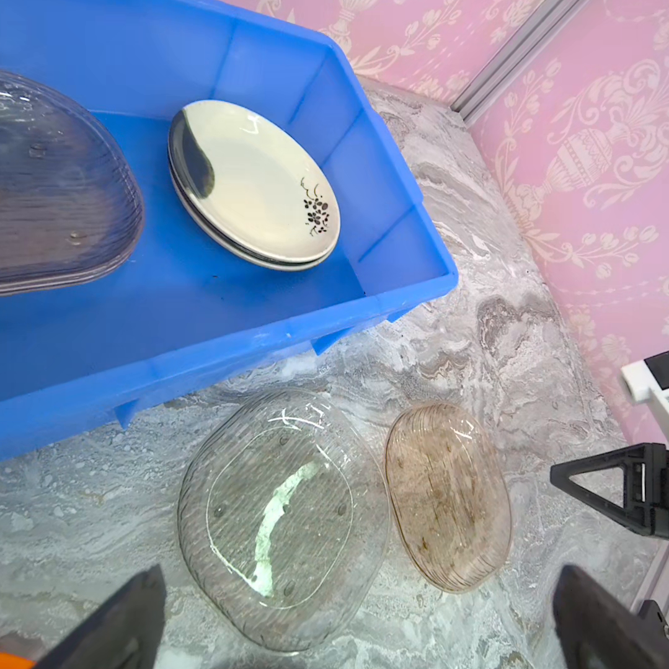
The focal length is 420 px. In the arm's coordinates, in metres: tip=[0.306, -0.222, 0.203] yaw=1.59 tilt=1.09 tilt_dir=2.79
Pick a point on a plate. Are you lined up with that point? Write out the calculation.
Plate: pixel (254, 183)
Going straight down, the gripper lands at: (157, 599)
Offset right in the picture ≈ 0.010 m
Offset up in the picture ≈ 0.293 m
Picture right, in the arm's axes = (cos(yaw), sin(yaw)) = (cos(1.59), sin(1.59)) = (-0.019, 1.000)
Picture up, in the arm's axes = (-sin(yaw), cos(yaw)) = (-1.000, -0.019)
Move = offset right * picture right + offset up * picture up = 0.010 * (-0.019, 1.000) + 0.293 * (-1.000, -0.019) = (-0.293, 0.004) m
Goal = tip + move = (0.306, -0.222) + (-0.293, 0.004) = (0.013, -0.218) m
Length of the move = sqrt((-0.293)^2 + 0.004^2) = 0.293 m
Lined up (within 0.02 m)? 0.293 >= 0.02, so no
